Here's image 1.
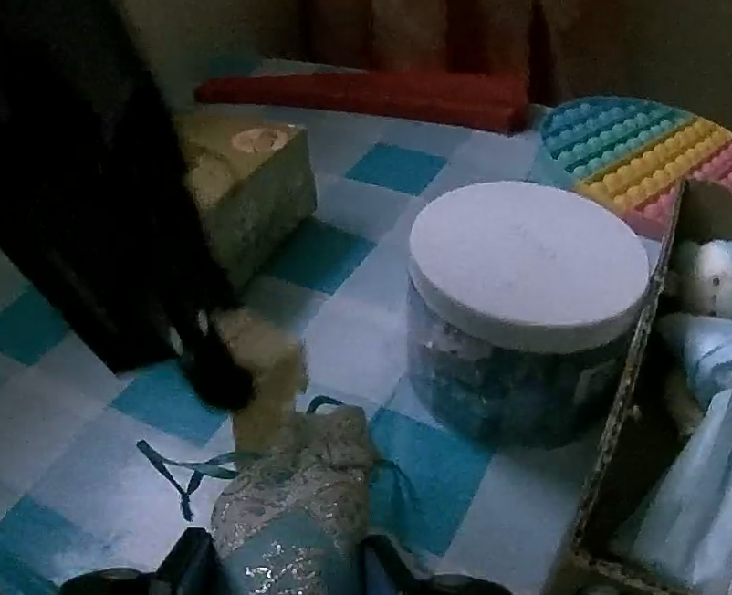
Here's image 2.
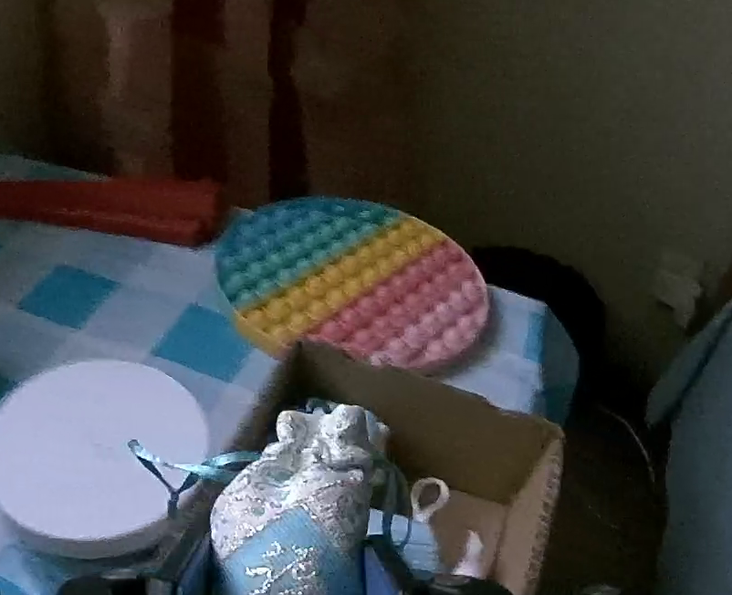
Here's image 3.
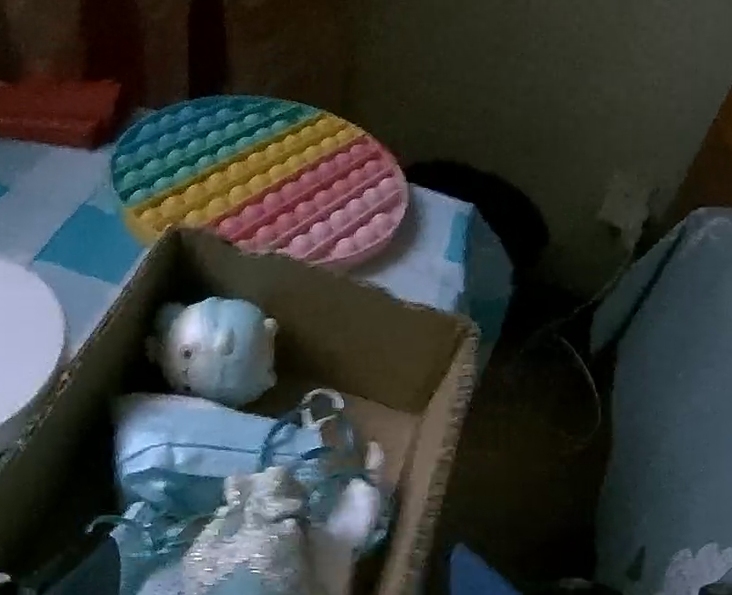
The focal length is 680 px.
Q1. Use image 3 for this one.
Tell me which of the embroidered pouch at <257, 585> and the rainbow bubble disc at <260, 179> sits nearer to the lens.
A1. In the comparison between the embroidered pouch at <257, 585> and the rainbow bubble disc at <260, 179>, the closer to the camera is the embroidered pouch.

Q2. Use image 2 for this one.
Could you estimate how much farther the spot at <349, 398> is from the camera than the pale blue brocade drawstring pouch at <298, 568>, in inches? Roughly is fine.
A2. Taking the pale blue brocade drawstring pouch at <298, 568> as the reference, the spot at <349, 398> is farther away by 8 in.

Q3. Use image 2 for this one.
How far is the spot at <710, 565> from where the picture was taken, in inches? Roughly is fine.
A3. The camera is separated from the spot at <710, 565> by 27 in.

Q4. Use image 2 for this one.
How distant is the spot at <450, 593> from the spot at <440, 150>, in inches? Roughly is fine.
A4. A string stretched from the spot at <440, 150> to the spot at <450, 593> would measure 43 in.

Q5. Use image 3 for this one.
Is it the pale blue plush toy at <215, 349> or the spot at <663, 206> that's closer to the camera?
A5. Comparing how far the pale blue plush toy at <215, 349> and the spot at <663, 206> are from the camera, the nearer is the pale blue plush toy at <215, 349>.

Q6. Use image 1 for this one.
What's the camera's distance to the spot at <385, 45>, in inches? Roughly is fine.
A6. Measured from the camera, the spot at <385, 45> is 25 in away.

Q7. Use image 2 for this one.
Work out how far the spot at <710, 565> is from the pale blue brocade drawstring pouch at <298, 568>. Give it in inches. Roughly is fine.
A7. The spot at <710, 565> and the pale blue brocade drawstring pouch at <298, 568> are 29 in apart.

